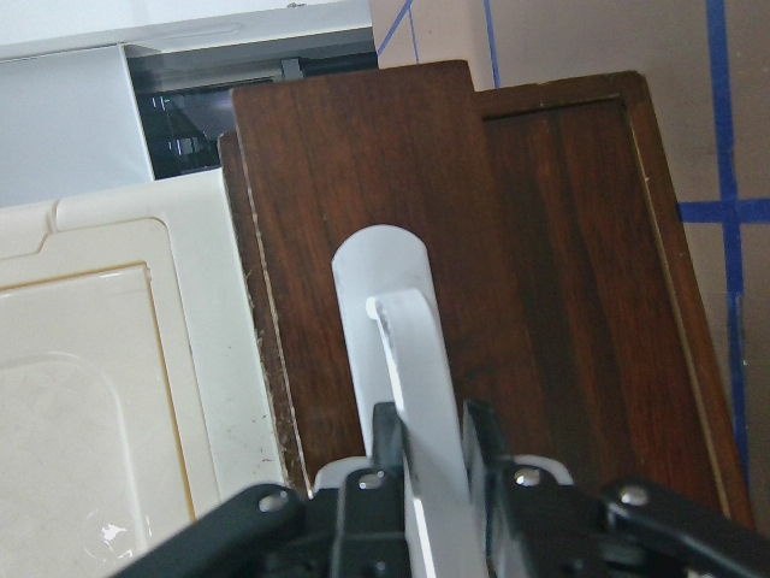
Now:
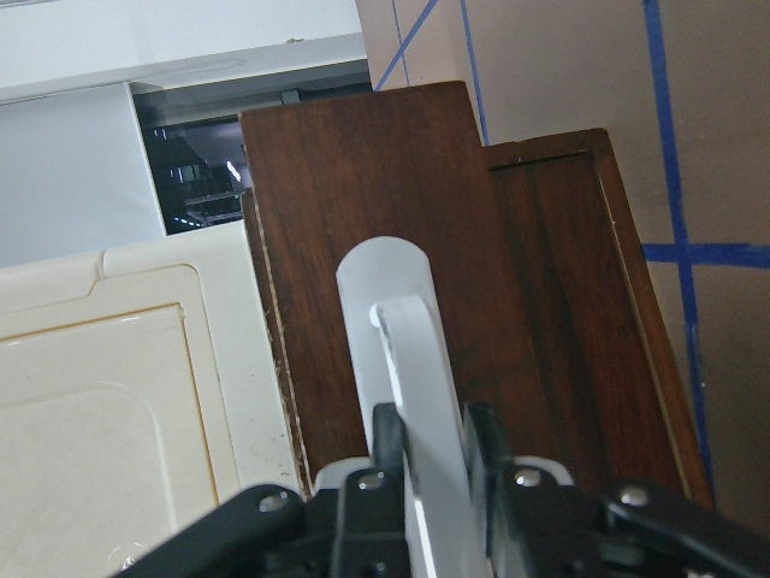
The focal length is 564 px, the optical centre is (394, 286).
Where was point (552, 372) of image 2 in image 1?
[573, 349]
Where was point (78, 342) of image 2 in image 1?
[27, 306]
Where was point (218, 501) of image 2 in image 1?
[189, 490]
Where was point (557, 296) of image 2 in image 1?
[581, 262]
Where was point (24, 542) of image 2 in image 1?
out of view
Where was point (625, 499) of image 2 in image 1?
on the gripper
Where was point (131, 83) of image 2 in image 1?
[126, 46]
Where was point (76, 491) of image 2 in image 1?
[25, 477]
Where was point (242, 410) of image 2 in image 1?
[217, 386]
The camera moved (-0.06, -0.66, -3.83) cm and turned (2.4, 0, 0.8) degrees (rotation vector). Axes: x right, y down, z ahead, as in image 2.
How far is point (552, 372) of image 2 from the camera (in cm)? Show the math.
In image 1: (573, 349)
Lens distortion: small
Corrected for the turn = (573, 349) rotated by (-2.4, 0, -0.8) degrees = (575, 371)
Shift in x = 575 - 552 = 23 px
Pixels from centre = 575 - 394 = 181 px
Depth = (focal length * move right - pixels from centre * move ahead) / shift = (564 * (-0.06) - 181 * (-3.83)) / 23 = (-33.84 - (-693.23)) / 23 = 659.39 / 23 = 28.7 cm
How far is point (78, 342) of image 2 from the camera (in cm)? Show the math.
In image 1: (27, 306)
Lens distortion: small
Corrected for the turn = (27, 306) rotated by (-2.4, 0, -0.8) degrees = (27, 335)
Shift in x = 27 - 78 = -51 px
Pixels from centre = 27 - 394 = -367 px
Depth = (focal length * move right - pixels from centre * move ahead) / shift = (564 * (-0.06) - (-367) * (-3.83)) / (-51) = (-33.84 - 1405.61) / (-51) = -1439.45 / (-51) = 28.2 cm
